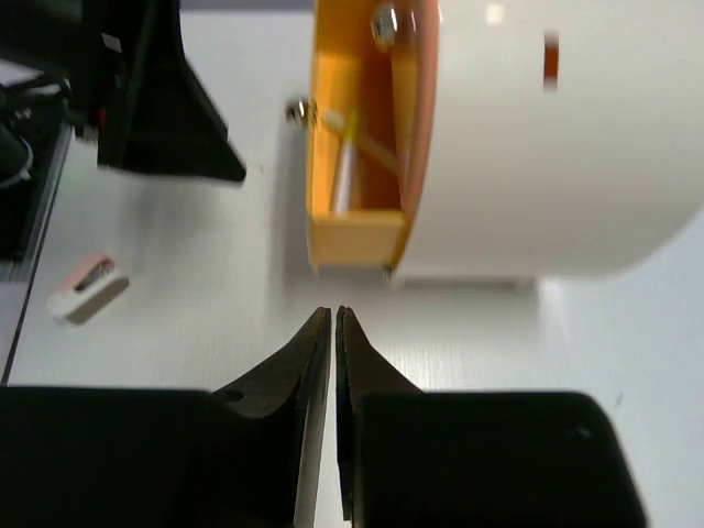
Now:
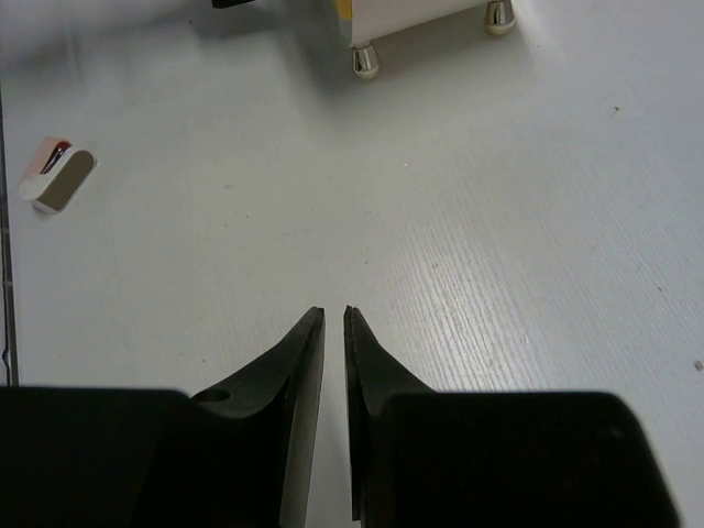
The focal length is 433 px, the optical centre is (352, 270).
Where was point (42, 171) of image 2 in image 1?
[76, 285]
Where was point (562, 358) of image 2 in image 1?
out of view
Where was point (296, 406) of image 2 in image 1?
on the gripper
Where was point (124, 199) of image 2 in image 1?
[146, 335]
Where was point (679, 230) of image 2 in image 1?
out of view
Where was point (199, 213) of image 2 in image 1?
[213, 377]
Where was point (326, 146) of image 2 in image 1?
hidden
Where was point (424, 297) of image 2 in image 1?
out of view
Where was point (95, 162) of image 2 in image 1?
[129, 283]
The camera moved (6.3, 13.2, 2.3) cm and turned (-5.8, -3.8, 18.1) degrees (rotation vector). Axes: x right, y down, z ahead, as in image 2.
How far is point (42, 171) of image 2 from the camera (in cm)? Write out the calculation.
Same point in image 1: (76, 285)
Lens distortion: small
Corrected for the turn = (76, 285) rotated by (5.8, 3.8, -18.1) degrees = (127, 319)
Disparity in y = 319 − 171 = 148 px
Pixels from centre = 319 − 270 = 49 px
Depth = (focal length × move down − pixels from centre × move ahead) / disparity = (433 × 13.2 − 49 × 2.3) / 148 = (5715.6 − 112.7) / 148 = 5602.9 / 148 = 37.9 cm
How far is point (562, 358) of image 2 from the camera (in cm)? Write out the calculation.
Same point in image 1: out of view, so can't triangulate
Estimated depth ≈ 29.9 cm
